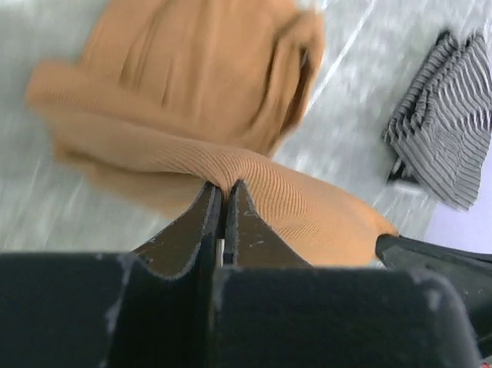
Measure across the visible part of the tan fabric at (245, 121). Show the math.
Actual size: about 22.4 cm
Edges: (110, 3), (376, 236)
Size in the image = sqrt((376 - 110)^2 + (236 - 3)^2) = 354 px
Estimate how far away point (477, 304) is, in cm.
24.5
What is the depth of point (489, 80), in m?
0.516
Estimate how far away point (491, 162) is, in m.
0.670
